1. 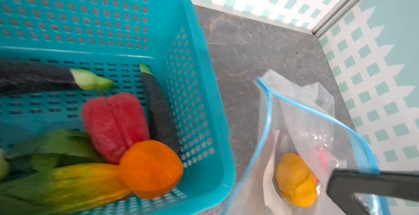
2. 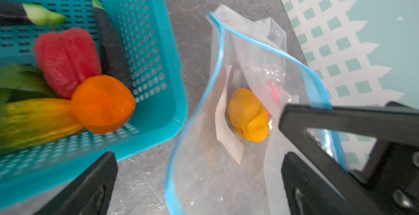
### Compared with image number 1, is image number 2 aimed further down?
yes

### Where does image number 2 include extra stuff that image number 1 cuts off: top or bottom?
bottom

